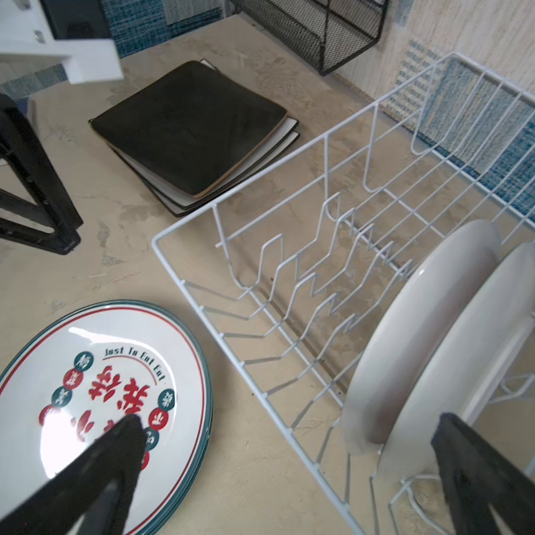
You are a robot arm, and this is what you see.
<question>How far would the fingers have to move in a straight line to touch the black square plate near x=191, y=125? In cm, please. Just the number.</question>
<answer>42.4</answer>
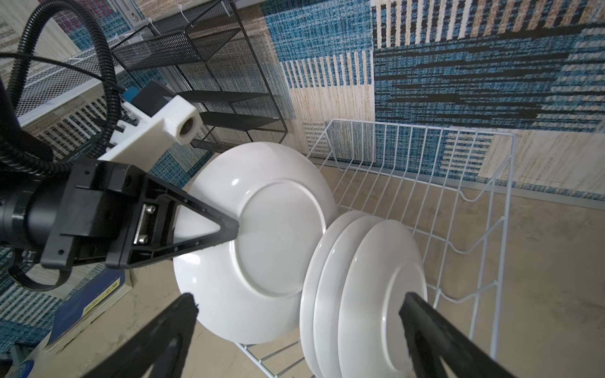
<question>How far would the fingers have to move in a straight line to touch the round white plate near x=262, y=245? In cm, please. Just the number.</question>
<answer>11.8</answer>
